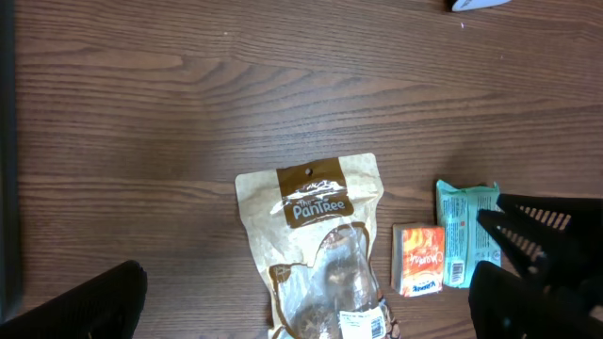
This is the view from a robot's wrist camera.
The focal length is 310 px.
Consider two statements: the beige PanTree pouch is to the right of the packet @ column 417, row 239, and the beige PanTree pouch is to the left of the packet @ column 417, row 239. Which statement fails, the first claim or the second claim?
Answer: the first claim
If the beige PanTree pouch were shoved sideways into the packet @ column 417, row 239, which side of the beige PanTree pouch would take the hit, left or right, as the camera sees it?
Answer: right
